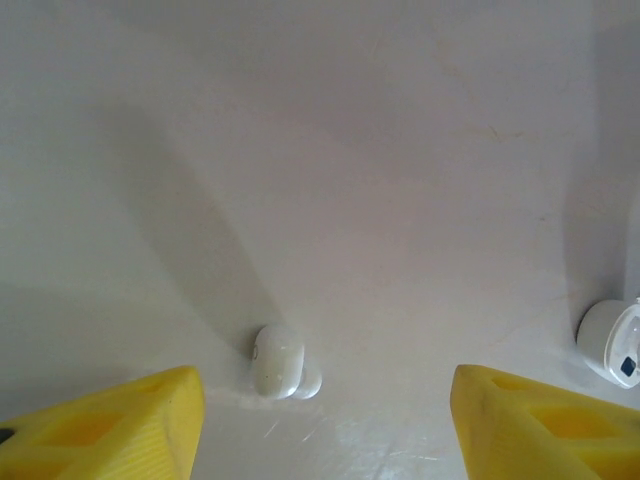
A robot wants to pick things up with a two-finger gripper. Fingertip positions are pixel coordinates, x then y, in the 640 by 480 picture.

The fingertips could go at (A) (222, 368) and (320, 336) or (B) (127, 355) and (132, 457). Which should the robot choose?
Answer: A

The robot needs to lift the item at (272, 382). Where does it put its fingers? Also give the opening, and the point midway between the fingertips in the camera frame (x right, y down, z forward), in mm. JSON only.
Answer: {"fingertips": [[217, 408], [325, 311]], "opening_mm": 42, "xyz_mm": [-14, 35, 117]}

